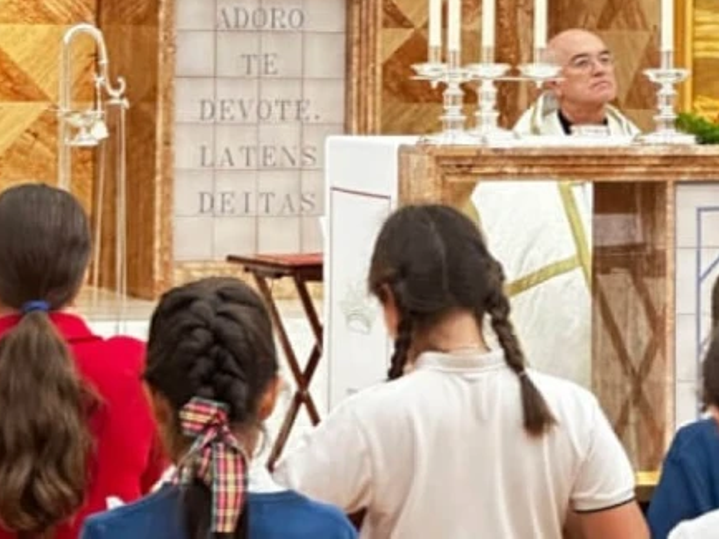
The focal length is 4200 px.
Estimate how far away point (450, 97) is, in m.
11.572
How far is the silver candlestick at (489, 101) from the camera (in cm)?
1162.6
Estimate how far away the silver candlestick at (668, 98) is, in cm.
1168.5
